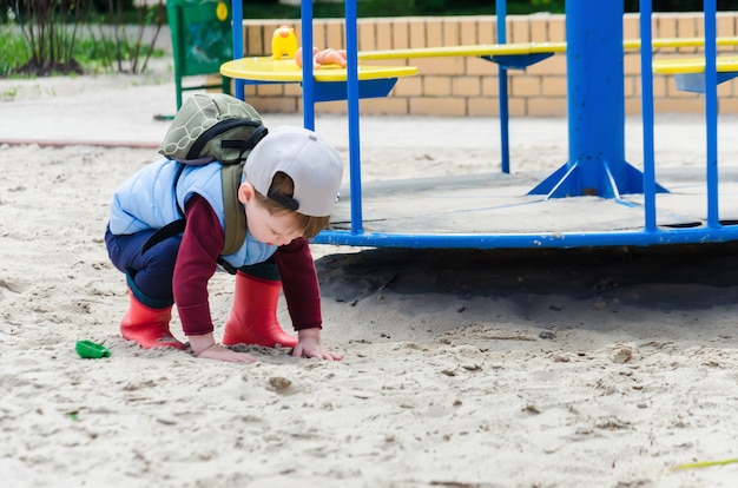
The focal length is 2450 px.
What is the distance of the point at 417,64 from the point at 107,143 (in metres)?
3.70

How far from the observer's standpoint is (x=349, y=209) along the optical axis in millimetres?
9281

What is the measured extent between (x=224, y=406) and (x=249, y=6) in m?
26.8

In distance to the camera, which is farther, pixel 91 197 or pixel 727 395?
pixel 91 197

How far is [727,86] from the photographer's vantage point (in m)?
17.8

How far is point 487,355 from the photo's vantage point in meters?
6.96

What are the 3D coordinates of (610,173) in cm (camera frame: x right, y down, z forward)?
(91, -27, 931)

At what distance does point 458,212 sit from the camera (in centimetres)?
903

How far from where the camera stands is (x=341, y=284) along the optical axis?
29.6 feet

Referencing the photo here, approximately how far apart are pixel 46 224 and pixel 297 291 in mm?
4162

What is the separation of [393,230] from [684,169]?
12.5 feet

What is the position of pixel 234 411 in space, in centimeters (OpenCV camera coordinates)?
(-29, 36, 531)

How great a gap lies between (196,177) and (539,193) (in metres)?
3.72

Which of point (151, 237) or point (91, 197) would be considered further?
point (91, 197)

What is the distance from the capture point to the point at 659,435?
5332mm

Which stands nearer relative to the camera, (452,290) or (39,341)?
(39,341)

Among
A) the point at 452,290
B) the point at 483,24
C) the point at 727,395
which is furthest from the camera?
the point at 483,24

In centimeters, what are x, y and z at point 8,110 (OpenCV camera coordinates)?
(-273, -101, 1861)

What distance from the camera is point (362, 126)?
17.8 m

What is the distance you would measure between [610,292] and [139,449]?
387 centimetres

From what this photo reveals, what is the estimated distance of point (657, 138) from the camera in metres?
15.9

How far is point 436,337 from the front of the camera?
7.65 meters

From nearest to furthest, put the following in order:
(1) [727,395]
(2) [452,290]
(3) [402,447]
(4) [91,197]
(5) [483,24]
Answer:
1. (3) [402,447]
2. (1) [727,395]
3. (2) [452,290]
4. (4) [91,197]
5. (5) [483,24]
